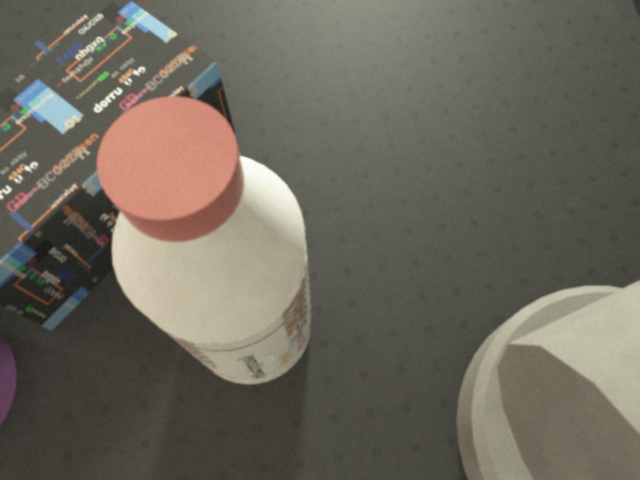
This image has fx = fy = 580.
Q: How much distance separates the camera from the bottle at (209, 247) in m? No need to be exact. Reply in plain English.
A: The estimated depth of the bottle at (209, 247) from the camera is 0.14 metres.
Q: How much distance separates the camera from point (594, 299) in m? No need to be exact. Reply in plain English.
A: The estimated depth of point (594, 299) from the camera is 0.24 metres.
Q: How much distance separates the camera from point (182, 131) in m? No need to be exact. Reply in plain English.
A: The estimated depth of point (182, 131) from the camera is 0.13 metres.
Q: How much distance separates the camera from point (371, 371) in m? No need to be exact. Reply in plain English.
A: The estimated depth of point (371, 371) from the camera is 0.26 metres.
